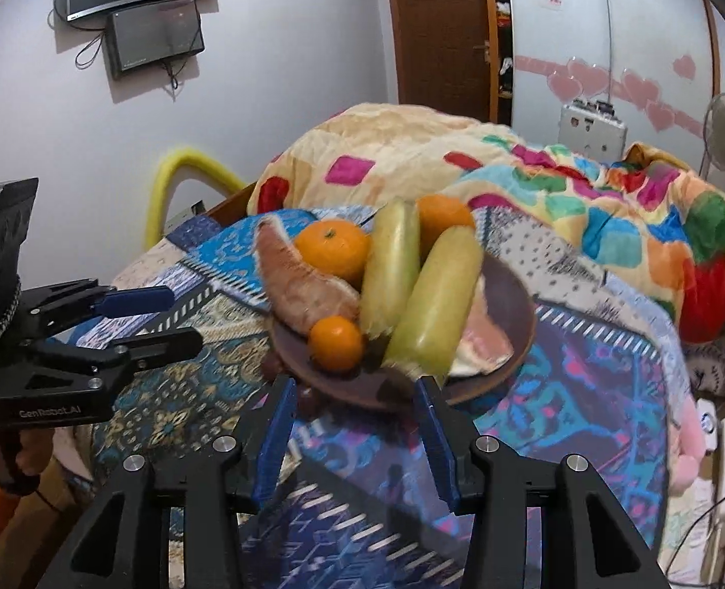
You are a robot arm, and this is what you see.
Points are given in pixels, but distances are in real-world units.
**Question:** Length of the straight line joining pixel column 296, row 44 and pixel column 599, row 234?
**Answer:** 182.1 cm

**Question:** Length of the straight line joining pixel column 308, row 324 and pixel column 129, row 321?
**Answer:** 21.1 cm

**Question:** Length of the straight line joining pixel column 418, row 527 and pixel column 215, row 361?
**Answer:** 18.0 cm

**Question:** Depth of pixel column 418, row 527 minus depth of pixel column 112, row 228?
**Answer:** -77.7 cm

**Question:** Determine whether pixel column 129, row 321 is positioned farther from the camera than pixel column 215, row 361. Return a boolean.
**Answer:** true

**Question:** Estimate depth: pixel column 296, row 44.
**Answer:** 136.1 cm

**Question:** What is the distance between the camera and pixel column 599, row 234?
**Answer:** 40.6 cm

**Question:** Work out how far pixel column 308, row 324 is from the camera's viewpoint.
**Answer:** 20.0 cm

